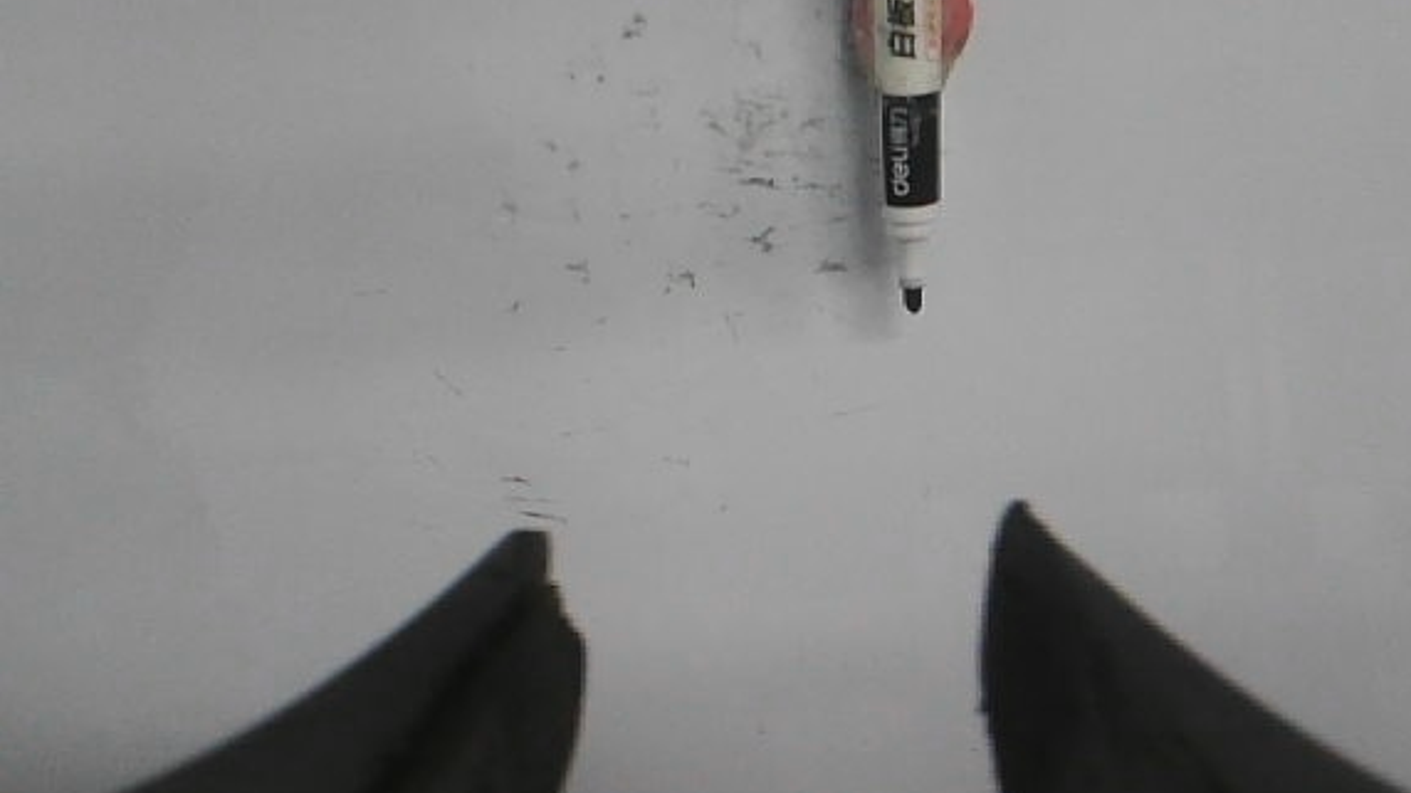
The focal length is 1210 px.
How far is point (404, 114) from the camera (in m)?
0.31
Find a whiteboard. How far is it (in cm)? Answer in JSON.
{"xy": [433, 134], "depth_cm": 31.1}
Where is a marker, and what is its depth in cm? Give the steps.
Pixel: (918, 92)
Edges: (873, 58), (942, 58)
Size in pixels = 942 - 873 = 69 px
Real size ≈ 1.6 cm
Distance = focal length × real size / size in pixels = 1210 × 1.6 / 69 = 28.1 cm
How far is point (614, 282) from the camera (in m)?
0.33
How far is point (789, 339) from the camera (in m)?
0.33
